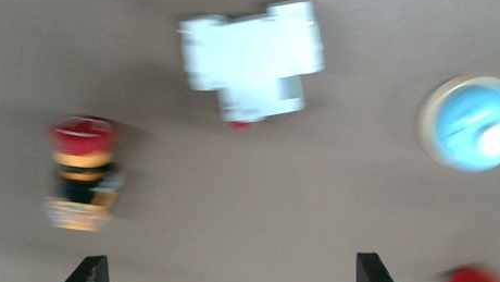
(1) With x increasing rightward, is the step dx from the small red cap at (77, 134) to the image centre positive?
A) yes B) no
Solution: A) yes
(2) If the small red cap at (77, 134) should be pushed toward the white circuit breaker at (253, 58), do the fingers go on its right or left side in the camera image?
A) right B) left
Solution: B) left
